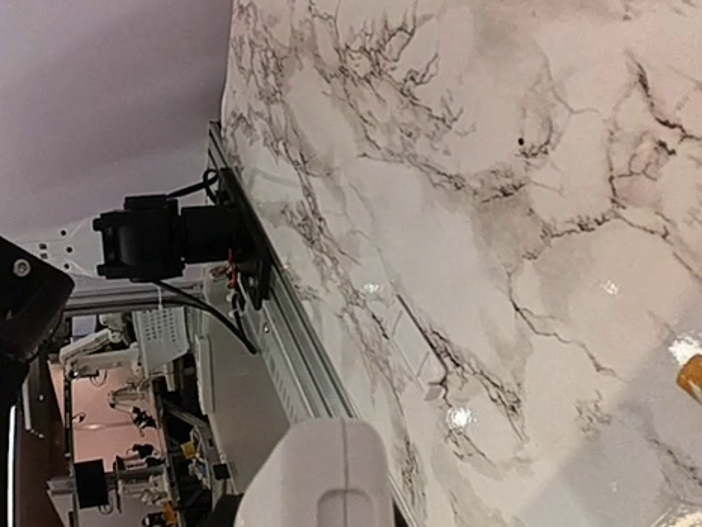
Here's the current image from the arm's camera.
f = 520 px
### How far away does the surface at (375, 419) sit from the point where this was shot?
About 30.7cm.

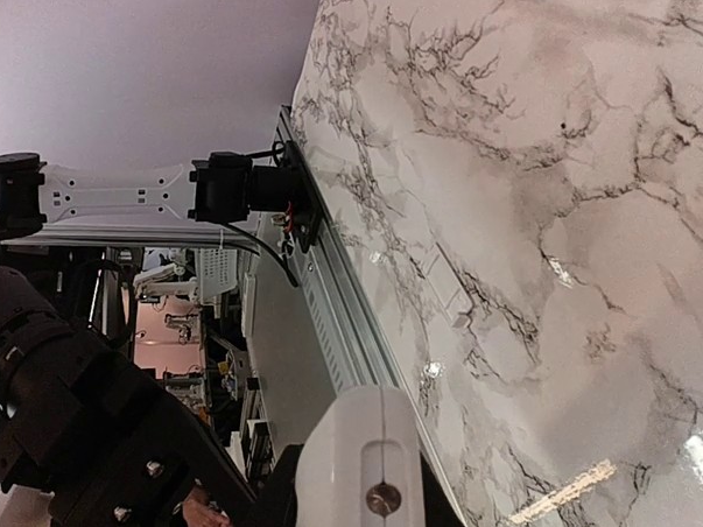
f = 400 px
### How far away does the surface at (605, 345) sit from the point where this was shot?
About 14.4cm.

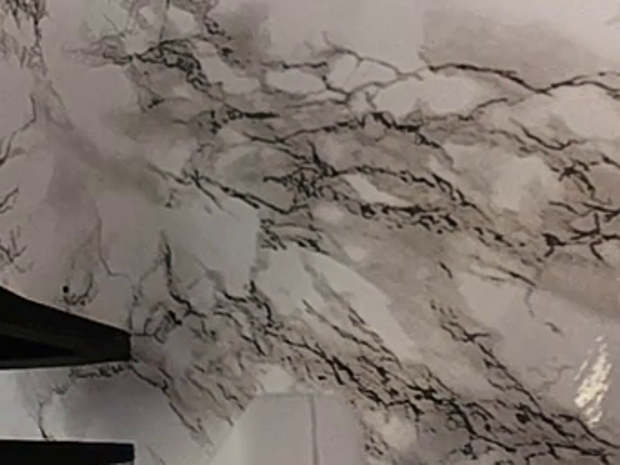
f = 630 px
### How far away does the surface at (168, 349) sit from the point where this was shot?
About 20.9cm.

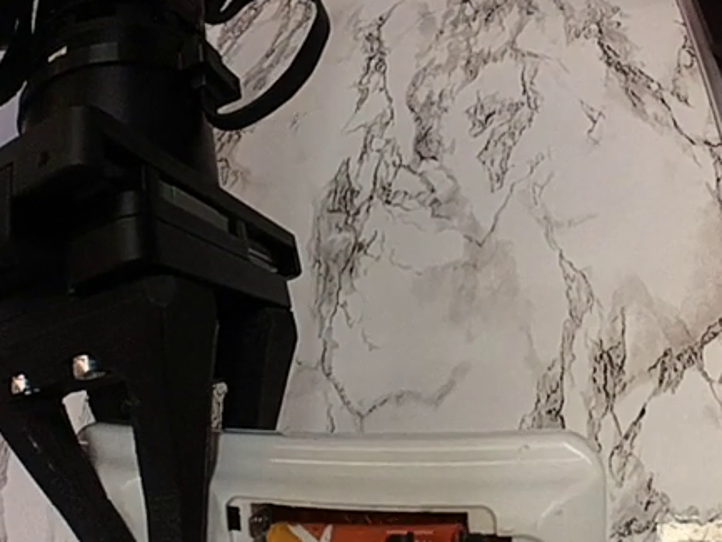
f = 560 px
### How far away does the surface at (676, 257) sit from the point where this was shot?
About 22.0cm.

